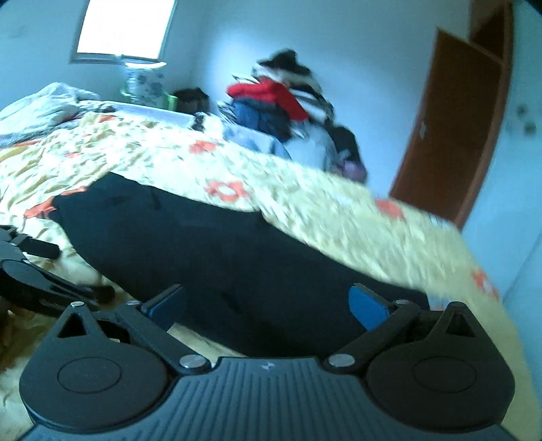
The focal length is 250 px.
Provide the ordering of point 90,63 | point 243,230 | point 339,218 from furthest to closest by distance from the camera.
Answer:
point 90,63 > point 339,218 > point 243,230

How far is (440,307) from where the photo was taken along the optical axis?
11.88 inches

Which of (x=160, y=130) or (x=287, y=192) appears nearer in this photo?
(x=287, y=192)

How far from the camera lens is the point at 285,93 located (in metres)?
1.816

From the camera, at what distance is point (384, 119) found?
2125 mm

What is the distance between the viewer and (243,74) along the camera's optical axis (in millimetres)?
2306

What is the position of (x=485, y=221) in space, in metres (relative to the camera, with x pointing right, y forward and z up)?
(1.130, 0.974, 0.041)

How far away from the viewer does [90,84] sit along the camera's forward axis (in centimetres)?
158.4

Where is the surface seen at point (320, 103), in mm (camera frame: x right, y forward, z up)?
(445, 2019, 1108)

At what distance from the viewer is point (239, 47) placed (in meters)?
2.313

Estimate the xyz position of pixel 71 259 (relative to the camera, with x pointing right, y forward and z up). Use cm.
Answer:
(-23.1, 22.8, -3.5)

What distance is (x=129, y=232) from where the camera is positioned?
0.277m

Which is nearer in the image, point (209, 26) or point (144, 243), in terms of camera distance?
point (144, 243)

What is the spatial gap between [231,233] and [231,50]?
9.524ft

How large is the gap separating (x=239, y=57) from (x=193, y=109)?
0.789 metres

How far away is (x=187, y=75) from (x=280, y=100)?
5.146 feet

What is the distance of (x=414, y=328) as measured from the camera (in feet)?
0.251

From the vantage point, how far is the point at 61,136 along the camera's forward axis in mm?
565

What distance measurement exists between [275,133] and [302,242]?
168.9 centimetres

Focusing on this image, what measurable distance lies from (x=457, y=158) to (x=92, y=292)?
270.3cm

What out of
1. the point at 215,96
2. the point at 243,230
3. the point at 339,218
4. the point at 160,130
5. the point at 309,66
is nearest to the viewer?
the point at 243,230

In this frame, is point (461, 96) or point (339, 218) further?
point (461, 96)

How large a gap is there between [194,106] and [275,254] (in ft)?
9.169
